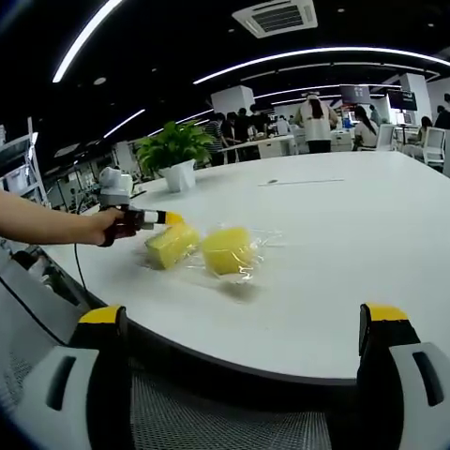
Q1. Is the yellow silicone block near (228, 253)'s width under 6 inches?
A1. Yes.

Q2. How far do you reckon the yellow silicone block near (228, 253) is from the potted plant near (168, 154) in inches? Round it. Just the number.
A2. 27

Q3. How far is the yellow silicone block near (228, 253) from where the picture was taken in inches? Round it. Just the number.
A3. 11

